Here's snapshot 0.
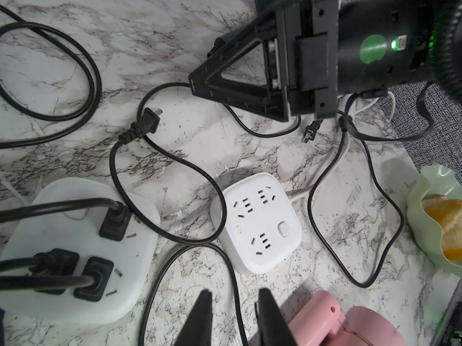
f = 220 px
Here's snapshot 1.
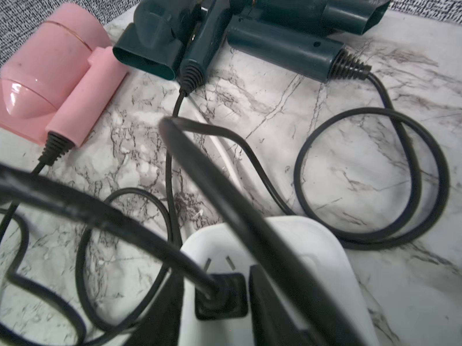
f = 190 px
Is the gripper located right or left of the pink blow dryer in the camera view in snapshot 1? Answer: Right.
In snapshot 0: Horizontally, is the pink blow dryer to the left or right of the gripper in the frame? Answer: Right.
